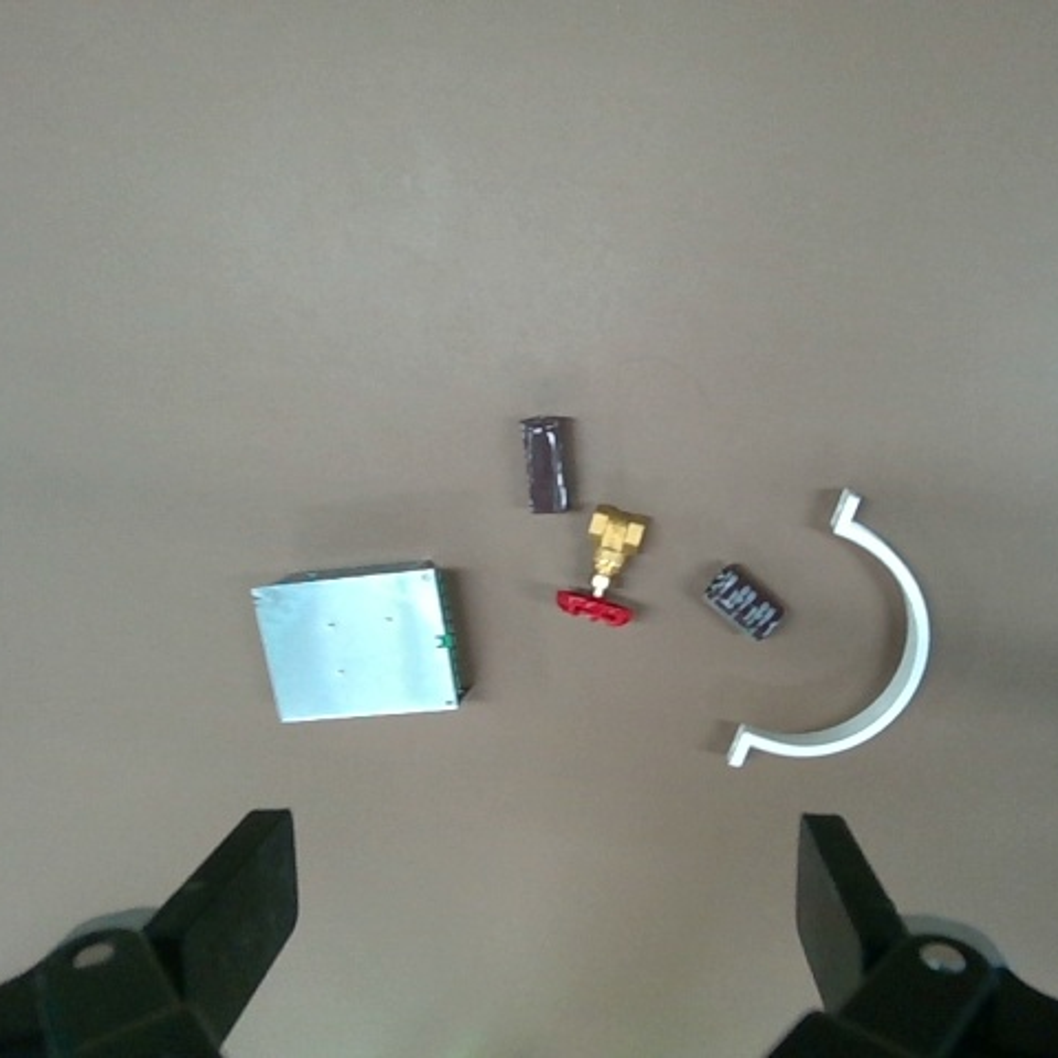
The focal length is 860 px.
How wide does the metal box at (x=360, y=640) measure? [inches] 5.4 inches.
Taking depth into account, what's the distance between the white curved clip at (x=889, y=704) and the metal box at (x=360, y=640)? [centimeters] 35.6 centimeters.
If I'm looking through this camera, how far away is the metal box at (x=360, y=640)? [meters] 0.578 meters.
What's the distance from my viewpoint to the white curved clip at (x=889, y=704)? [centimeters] 56.2 centimeters.
